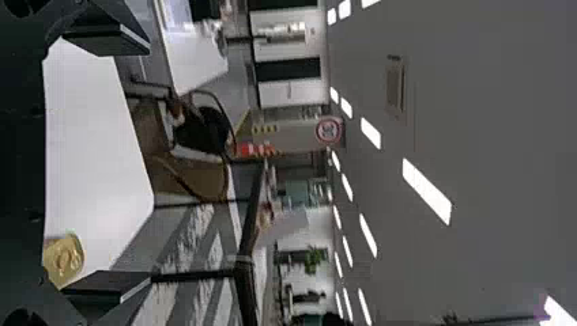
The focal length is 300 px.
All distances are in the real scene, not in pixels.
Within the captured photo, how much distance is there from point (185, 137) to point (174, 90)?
29.61 inches

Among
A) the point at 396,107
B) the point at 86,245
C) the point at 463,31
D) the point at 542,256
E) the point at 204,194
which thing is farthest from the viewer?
the point at 396,107

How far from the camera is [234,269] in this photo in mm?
1085

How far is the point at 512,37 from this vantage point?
2.063 metres

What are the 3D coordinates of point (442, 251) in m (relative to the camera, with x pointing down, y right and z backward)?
(1.033, 1.718, -3.352)

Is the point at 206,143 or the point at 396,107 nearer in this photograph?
the point at 206,143

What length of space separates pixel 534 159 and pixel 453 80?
113.0cm

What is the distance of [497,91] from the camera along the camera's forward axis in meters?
2.255

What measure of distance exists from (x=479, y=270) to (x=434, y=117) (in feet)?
5.239

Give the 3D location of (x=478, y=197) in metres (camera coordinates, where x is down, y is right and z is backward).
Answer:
(0.322, 1.664, -2.626)

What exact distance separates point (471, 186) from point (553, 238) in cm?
85.4

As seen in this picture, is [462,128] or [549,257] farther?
[462,128]

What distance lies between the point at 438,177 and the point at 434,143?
38.2 cm

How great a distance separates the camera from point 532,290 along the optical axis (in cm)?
210.8

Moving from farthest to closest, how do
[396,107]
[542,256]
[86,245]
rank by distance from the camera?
[396,107] > [542,256] > [86,245]

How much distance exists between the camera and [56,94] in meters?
0.436

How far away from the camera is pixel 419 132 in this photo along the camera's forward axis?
3.629m

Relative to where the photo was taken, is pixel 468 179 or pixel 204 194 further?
pixel 468 179

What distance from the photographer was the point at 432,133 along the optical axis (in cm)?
333.2

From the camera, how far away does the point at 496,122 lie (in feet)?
7.584

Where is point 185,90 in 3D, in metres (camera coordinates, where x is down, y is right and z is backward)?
(-0.319, -0.476, -1.313)

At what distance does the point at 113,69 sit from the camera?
58.5 cm

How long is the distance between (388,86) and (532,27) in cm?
266.7
